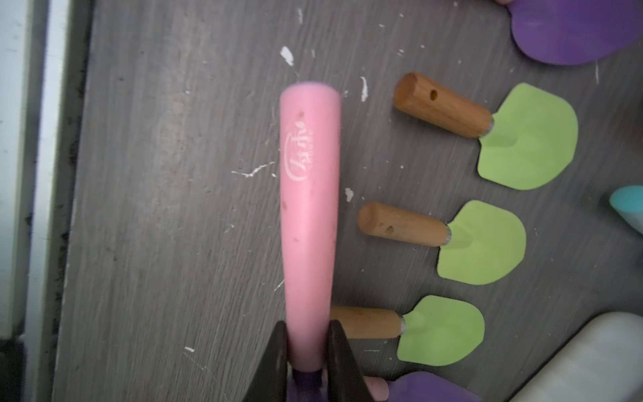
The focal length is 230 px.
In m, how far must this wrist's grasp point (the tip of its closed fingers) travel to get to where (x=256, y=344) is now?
0.134

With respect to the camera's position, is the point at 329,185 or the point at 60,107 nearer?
the point at 329,185

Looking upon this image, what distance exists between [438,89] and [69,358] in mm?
331

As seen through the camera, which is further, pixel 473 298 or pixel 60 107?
pixel 473 298

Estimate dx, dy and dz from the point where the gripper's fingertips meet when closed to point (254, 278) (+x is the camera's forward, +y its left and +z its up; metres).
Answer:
(0.092, 0.047, -0.008)

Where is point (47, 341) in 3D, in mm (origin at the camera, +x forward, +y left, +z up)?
(174, 203, -101)

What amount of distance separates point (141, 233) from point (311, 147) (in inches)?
6.42

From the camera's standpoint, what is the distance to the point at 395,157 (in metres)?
0.185

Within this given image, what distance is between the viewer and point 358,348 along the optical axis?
0.217 meters

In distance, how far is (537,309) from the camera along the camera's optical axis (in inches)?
9.58

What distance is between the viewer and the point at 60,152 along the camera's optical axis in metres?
0.149

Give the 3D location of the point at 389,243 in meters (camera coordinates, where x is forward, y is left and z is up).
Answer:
(0.200, -0.070, -0.034)

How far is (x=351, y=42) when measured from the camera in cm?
16.3

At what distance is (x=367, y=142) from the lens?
179 millimetres

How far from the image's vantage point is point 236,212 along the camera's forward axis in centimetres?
17.5

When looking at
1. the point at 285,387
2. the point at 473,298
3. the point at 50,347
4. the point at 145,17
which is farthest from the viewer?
the point at 473,298

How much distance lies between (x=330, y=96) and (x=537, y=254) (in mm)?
286

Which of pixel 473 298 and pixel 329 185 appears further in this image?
pixel 473 298

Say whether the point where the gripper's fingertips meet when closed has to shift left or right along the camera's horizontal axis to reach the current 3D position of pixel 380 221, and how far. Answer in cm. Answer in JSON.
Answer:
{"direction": "right", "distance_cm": 4.8}

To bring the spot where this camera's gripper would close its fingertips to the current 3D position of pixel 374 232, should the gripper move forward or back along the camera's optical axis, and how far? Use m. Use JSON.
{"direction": "forward", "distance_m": 0.062}

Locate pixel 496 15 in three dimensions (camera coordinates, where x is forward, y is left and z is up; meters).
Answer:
(0.175, -0.145, 0.135)

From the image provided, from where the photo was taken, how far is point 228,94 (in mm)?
158

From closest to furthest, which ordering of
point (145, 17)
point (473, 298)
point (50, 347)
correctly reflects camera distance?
1. point (145, 17)
2. point (50, 347)
3. point (473, 298)

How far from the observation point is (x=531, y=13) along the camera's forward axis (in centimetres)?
17.1

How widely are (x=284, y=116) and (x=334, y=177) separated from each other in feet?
0.080

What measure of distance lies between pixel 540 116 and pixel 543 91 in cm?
1.9

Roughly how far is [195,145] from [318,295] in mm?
138
